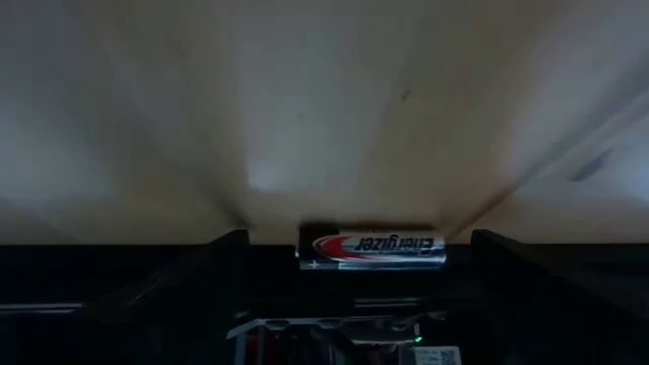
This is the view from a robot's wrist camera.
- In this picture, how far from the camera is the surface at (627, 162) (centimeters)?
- 7.9 centimeters
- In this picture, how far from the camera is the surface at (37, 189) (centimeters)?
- 8.1 centimeters
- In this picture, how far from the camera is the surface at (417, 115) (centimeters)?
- 6.2 centimeters
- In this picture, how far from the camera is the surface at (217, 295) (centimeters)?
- 8.1 centimeters
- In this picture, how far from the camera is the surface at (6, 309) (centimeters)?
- 10.9 centimeters
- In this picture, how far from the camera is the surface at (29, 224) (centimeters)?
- 10.0 centimeters
